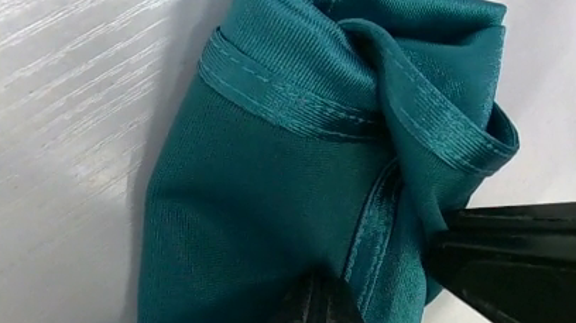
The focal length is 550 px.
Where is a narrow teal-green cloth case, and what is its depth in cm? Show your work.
Location: (338, 122)
Edges: (164, 147), (437, 230)
Apparent size = sqrt((437 - 164)**2 + (230 - 147)**2) = 285 px
True size ~ 6.0 cm
Distance = focal length * true size / apparent size = 550 * 6.0 / 285 = 11.6 cm
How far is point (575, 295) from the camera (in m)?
0.108
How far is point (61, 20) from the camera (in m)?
0.098
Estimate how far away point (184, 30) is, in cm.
11.3
